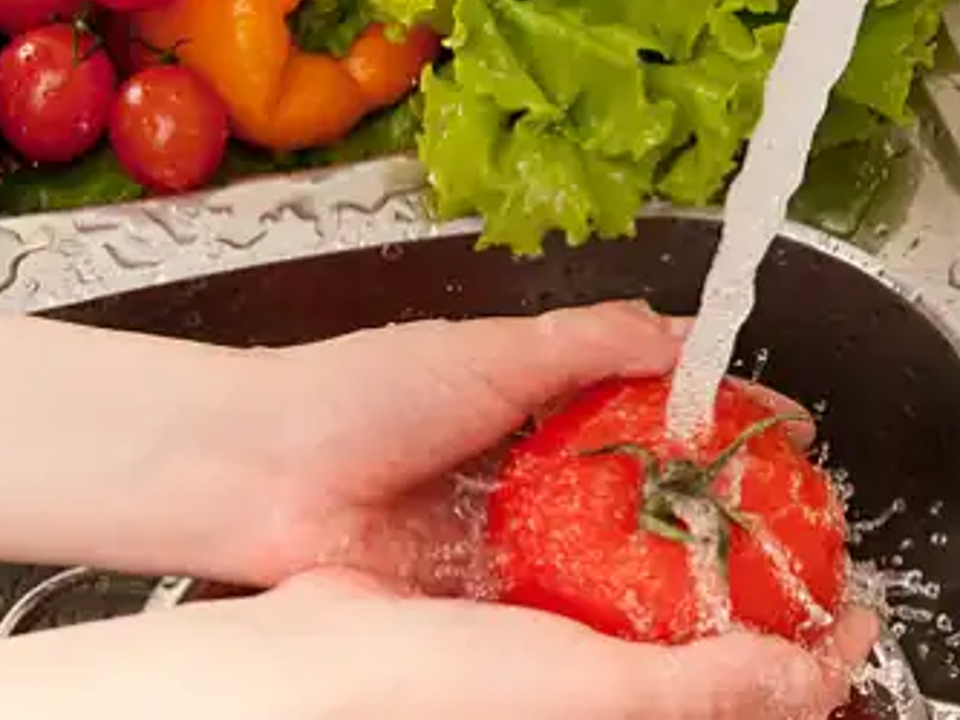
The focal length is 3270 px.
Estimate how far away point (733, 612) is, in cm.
75.4
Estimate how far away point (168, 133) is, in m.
0.877
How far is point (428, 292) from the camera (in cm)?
89.5
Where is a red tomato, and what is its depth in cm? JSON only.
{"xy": [638, 531], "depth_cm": 75.1}
